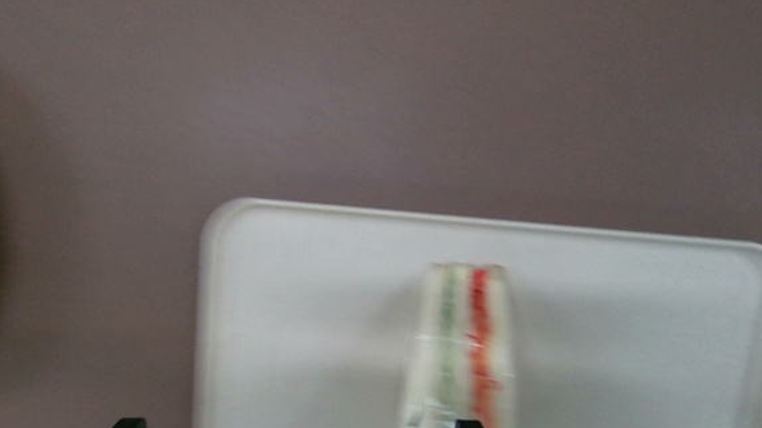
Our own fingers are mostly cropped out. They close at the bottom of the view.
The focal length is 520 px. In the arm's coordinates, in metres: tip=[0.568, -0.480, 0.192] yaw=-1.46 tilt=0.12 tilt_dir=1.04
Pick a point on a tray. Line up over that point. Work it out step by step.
Tray: pixel (642, 343)
Going straight down, the gripper lands at: (352, 309)
Gap right in the picture: about 0.191 m
Gap up in the picture: about -0.022 m
Picture right, in the arm's axes = (cos(yaw), sin(yaw)) = (cos(-1.46), sin(-1.46)) = (0.111, -0.994)
Picture up, in the arm's axes = (-sin(yaw), cos(yaw)) = (0.994, 0.111)
Move = gap right * picture right + gap up * picture up = 0.191 * (0.111, -0.994) + (-0.022) * (0.994, 0.111) = (-0.001, -0.192) m
Target = tip + move = (0.568, -0.480) + (-0.001, -0.192) = (0.567, -0.672) m
Distance to move = sqrt((-0.001)^2 + (-0.192)^2) = 0.192 m
Lined up before moving (within 0.02 m)? 0.192 >= 0.02, so no
